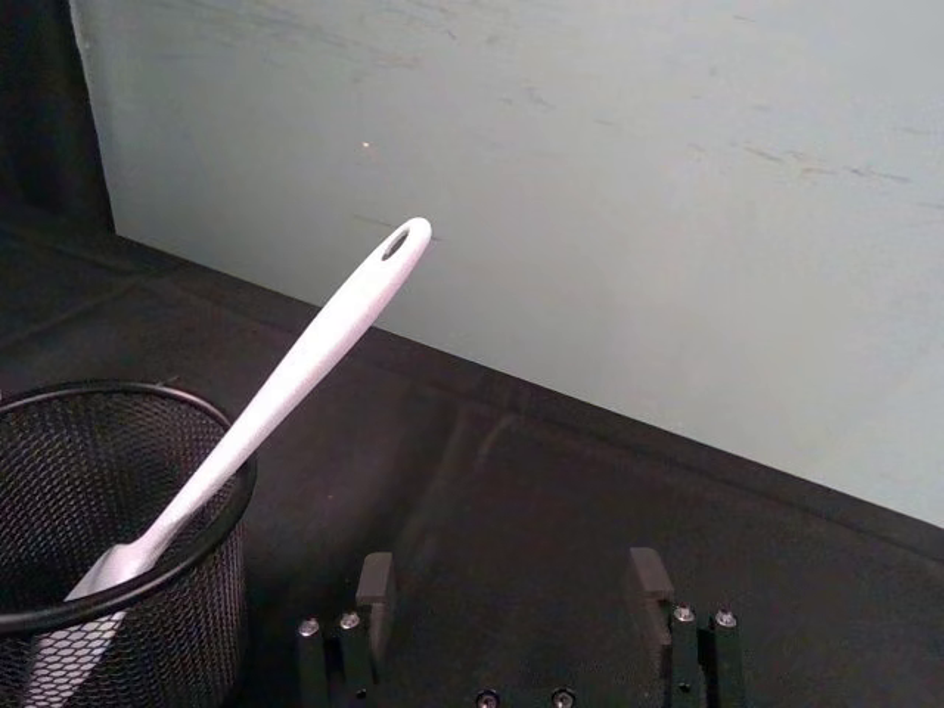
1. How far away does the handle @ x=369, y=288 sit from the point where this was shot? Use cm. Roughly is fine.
about 16 cm
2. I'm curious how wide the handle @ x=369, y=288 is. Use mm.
about 11 mm
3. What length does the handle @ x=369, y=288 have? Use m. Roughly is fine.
about 0.13 m
